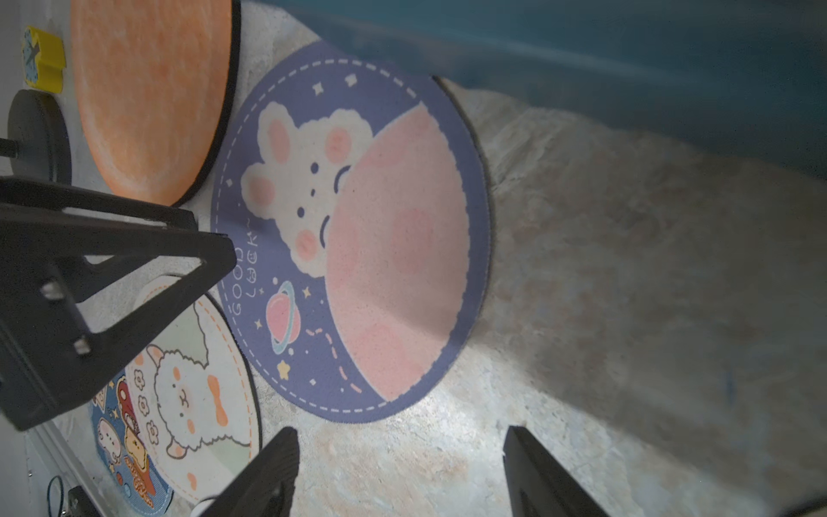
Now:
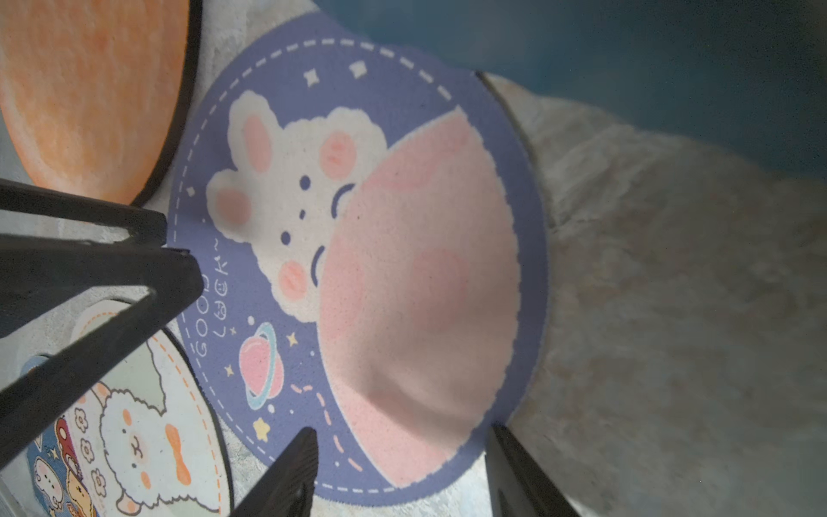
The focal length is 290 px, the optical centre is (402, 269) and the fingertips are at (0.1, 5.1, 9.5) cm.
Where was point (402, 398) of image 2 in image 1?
[390, 327]
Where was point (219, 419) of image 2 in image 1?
[250, 366]
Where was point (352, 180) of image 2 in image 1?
[349, 163]
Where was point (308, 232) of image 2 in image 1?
[317, 205]
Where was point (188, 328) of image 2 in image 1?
[226, 292]
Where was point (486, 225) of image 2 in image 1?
[443, 187]
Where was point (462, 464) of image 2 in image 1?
[436, 376]
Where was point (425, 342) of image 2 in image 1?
[405, 281]
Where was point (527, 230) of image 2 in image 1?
[472, 188]
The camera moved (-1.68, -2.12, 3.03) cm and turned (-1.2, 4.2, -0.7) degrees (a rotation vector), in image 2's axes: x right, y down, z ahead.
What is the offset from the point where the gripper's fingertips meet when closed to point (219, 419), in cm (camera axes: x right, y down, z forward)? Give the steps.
Match in image 1: (250, 366)
Lens distortion: small
Corrected for the turn = (250, 366) rotated by (1.2, -4.2, 0.7) degrees = (222, 361)
Disparity in y = 361 − 419 = -58 px
Pixels from centre = 361 − 269 = 92 px
Depth = (focal length × move down − pixels from centre × move ahead) / disparity = (290 × (-2.12) − 92 × 3.03) / (-58) = (-614.8 − 278.76) / (-58) = -893.56 / (-58) = 15.4 cm
Right of the camera ≈ -9.8 cm
Down from the camera ≈ 7.4 cm
From the fingertips = (right, down, depth) − fingertips = (-9.8, 7.4, 15.4) − (0.1, 5.1, 9.5) = (-9.9, 2.3, 5.9) cm
Between the fingers? no
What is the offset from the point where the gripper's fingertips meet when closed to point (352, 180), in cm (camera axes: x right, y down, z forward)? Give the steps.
Match in image 1: (349, 163)
Lens distortion: small, but non-square pixels can throw off triangulation
Depth by eye ≈ 10.9 cm
Right of the camera ≈ -1.9 cm
Down from the camera ≈ -3.1 cm
From the fingertips = (right, down, depth) − fingertips = (-1.9, -3.1, 10.9) − (0.1, 5.1, 9.5) = (-2.0, -8.2, 1.4) cm
Between the fingers? no
